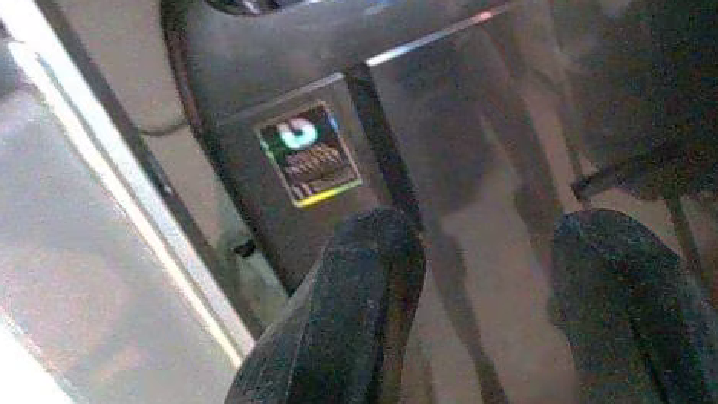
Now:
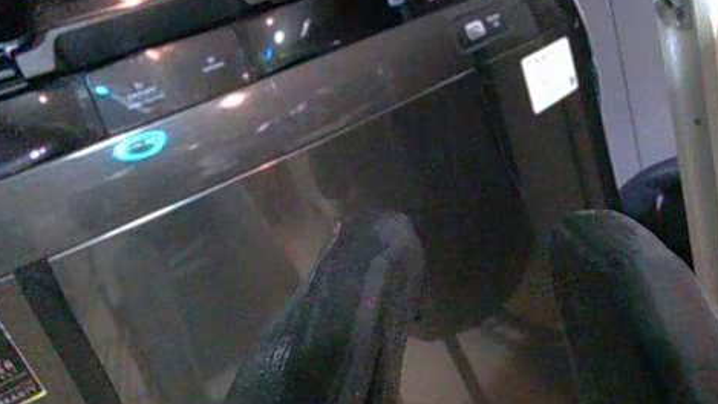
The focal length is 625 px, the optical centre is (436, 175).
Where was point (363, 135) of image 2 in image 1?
out of view
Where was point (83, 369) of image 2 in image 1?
[390, 164]
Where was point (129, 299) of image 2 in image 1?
[429, 106]
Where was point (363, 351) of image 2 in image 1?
on the gripper
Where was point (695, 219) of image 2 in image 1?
out of view
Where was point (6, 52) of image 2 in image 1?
out of view
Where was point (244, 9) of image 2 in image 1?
out of view
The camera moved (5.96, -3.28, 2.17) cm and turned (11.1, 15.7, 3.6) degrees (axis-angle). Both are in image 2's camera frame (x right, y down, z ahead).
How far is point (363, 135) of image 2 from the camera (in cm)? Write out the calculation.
In image 1: out of view, so can't triangulate
Depth by eye ≈ 38.4 cm
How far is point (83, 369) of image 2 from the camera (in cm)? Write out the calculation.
In image 1: (390, 164)
Lens distortion: small
Corrected for the turn = (390, 164) rotated by (-11.1, -15.7, -3.6) degrees = (210, 299)
Shift in x = 210 - 83 = 127 px
Pixels from centre = 210 - 436 = -226 px
Depth = (focal length · move right - pixels from centre · move ahead) / shift = (625 · 5.96 - (-226) · 2.17) / 127 = (3725 - (-490.42)) / 127 = 4215.42 / 127 = 33.2 cm
